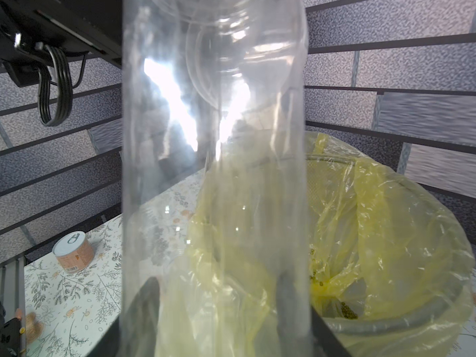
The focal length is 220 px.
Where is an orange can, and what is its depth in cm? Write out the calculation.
Pixel: (72, 250)
Endpoints: (64, 236), (84, 268)
Size in pixels = √((84 − 64)² + (268 − 236)²) = 38 px
Real size ≈ 9.5 cm
Distance = focal length × real size / size in pixels = 220 × 9.5 / 38 = 55.0 cm
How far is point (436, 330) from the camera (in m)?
0.143
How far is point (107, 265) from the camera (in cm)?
57.1
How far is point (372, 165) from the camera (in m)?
0.284
